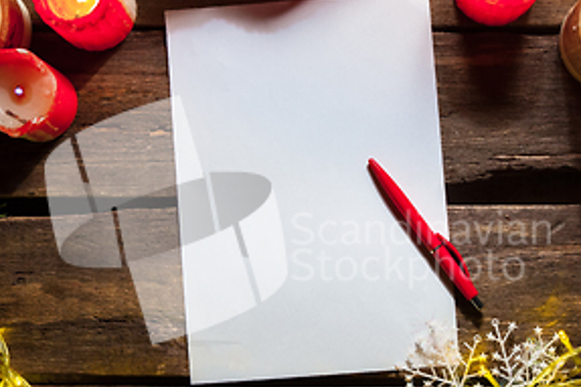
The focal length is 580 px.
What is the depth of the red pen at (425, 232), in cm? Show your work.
Edge pixels: (367, 163), (482, 304)
Physical size across the view ≈ 19.6 cm
Apparent size = √((482 - 367)² + (304 - 163)²) = 182 px
Distance from the camera = focal length × physical size / apparent size = 580 × 19.6 / 182 = 62.5 cm
